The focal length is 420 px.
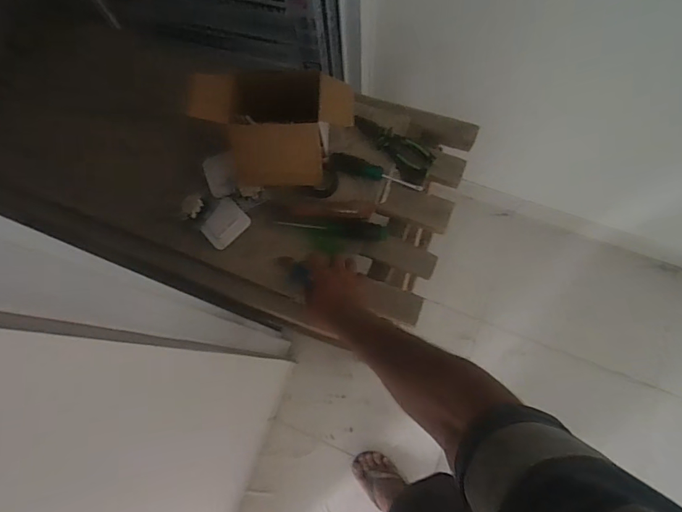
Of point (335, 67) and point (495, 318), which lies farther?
point (495, 318)

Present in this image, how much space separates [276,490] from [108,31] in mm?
1347

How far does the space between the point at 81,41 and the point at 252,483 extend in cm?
129.5

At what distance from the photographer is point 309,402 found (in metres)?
1.271

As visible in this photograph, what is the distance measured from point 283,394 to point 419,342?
35.39 inches

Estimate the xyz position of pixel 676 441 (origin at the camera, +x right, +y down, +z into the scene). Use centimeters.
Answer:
(89.0, 48.8, 120.6)

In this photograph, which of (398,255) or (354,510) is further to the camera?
(354,510)

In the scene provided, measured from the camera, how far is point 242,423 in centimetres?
125.0

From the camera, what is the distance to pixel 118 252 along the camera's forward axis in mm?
738

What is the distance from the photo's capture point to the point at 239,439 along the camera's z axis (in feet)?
4.077

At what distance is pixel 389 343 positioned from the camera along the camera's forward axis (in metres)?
0.487

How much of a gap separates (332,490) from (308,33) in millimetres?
1164

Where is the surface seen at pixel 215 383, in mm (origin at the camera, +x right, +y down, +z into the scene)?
(-359, 360, 1238)

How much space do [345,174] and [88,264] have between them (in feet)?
1.560

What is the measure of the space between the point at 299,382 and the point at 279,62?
0.881 m

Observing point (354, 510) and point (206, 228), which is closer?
point (206, 228)

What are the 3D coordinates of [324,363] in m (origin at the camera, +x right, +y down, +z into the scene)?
(-0.051, 0.313, 1.278)

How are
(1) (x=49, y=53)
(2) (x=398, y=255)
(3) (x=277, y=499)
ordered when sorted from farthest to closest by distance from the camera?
(3) (x=277, y=499), (1) (x=49, y=53), (2) (x=398, y=255)

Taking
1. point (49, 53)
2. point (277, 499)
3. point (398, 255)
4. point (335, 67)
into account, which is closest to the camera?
point (398, 255)

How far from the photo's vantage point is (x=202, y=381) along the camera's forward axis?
1226 mm

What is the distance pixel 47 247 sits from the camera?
0.334 m

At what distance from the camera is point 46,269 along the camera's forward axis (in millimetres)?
331

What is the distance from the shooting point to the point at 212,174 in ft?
2.552
